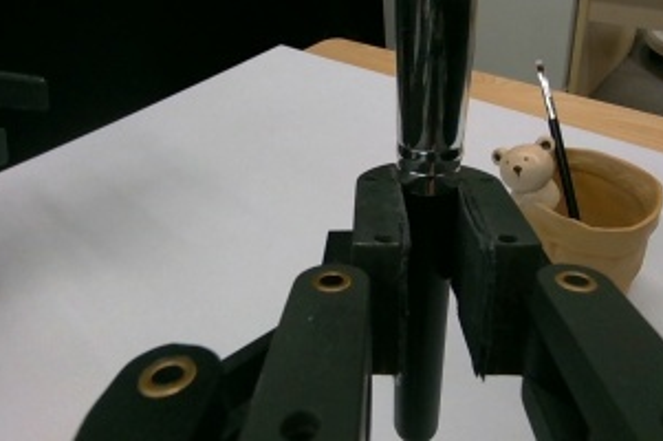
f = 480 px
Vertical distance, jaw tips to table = 173 millimeters
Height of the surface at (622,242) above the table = 68 millimeters
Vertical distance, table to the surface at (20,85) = 119 millimeters
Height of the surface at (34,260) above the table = 0 millimeters
